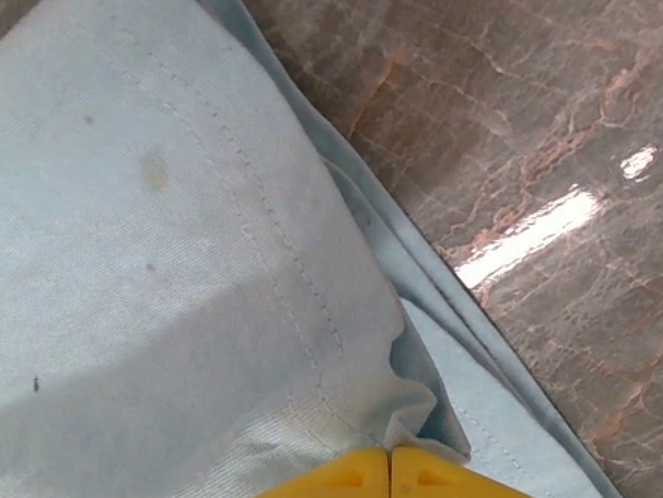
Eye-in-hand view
> Which one is closer up, the point at [415, 328] or the point at [70, 468]?
The point at [415, 328].
> Estimate how far from the lens the point at [574, 58] is.
Approx. 110 mm.
> Is the point at [534, 234] farther from the camera than the point at [119, 414]? (yes/no)
No.
